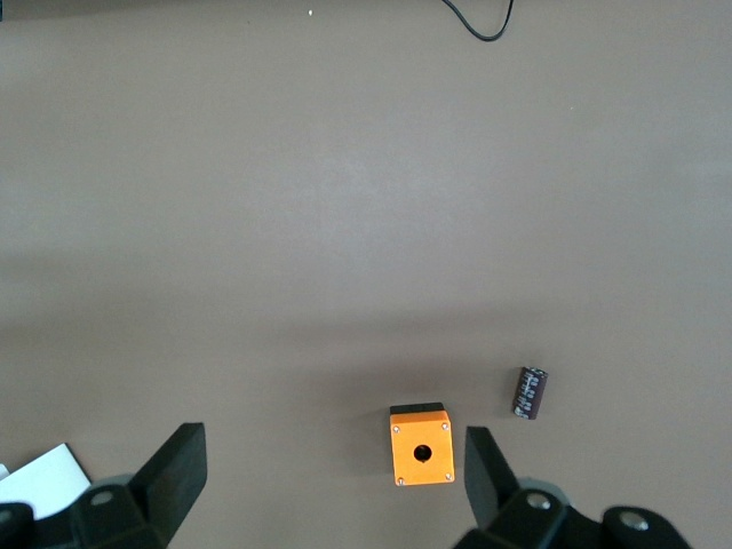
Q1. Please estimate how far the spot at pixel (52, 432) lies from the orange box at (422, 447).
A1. 51.0 centimeters

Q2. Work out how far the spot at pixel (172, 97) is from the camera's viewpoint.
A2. 56.9 centimeters

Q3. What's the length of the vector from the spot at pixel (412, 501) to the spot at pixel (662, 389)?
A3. 36.8 centimeters

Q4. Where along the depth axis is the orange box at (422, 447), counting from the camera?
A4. 54.3 centimeters

